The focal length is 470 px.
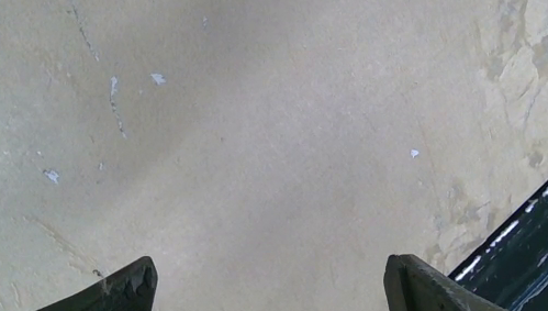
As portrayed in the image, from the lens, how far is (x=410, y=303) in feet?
0.446

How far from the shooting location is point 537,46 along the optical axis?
1.046 ft

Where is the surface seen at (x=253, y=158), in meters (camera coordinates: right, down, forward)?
(-0.011, 0.002, 0.271)

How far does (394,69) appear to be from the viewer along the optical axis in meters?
0.288

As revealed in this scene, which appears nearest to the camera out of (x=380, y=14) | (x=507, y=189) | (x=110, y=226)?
(x=110, y=226)

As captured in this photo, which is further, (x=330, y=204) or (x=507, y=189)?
(x=507, y=189)

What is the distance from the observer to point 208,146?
26.2cm

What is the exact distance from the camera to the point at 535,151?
336mm

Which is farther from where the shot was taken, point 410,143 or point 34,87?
point 410,143

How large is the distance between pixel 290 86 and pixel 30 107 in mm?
131

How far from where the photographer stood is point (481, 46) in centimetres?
30.5

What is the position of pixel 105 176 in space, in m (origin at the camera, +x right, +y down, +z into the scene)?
(-0.086, 0.011, 0.248)

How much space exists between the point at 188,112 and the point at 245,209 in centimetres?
6.4

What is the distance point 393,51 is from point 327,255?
0.133 meters

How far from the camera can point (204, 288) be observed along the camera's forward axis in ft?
0.907

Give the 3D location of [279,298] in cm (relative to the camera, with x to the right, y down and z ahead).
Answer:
(0.4, 9.0, 29.3)

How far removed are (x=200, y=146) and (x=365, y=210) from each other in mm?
113

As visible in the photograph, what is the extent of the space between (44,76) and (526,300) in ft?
1.193

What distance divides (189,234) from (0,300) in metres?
0.099

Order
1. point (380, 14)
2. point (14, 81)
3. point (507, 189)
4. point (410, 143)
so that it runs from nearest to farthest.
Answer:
point (14, 81), point (380, 14), point (410, 143), point (507, 189)

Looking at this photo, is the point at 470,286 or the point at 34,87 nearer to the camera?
the point at 34,87

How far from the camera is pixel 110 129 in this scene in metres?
0.245

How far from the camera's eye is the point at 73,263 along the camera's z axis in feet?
0.824
